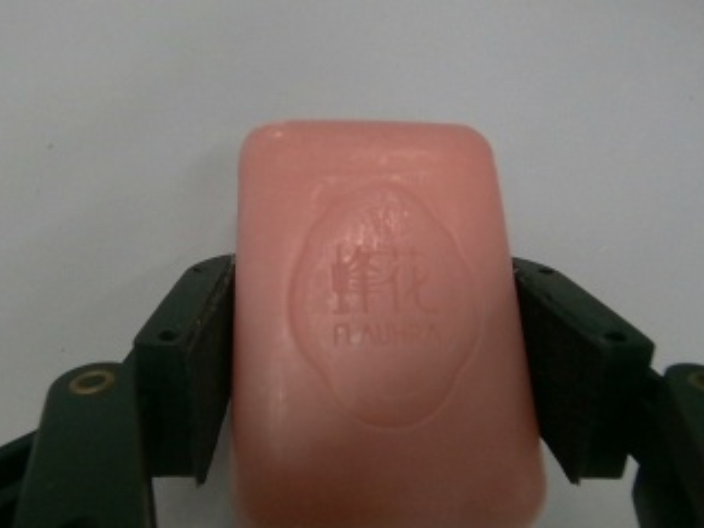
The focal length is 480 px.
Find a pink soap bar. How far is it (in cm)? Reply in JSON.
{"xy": [386, 441], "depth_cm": 7.4}
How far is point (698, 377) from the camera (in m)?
0.065
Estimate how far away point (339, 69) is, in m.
0.133
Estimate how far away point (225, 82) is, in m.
0.130
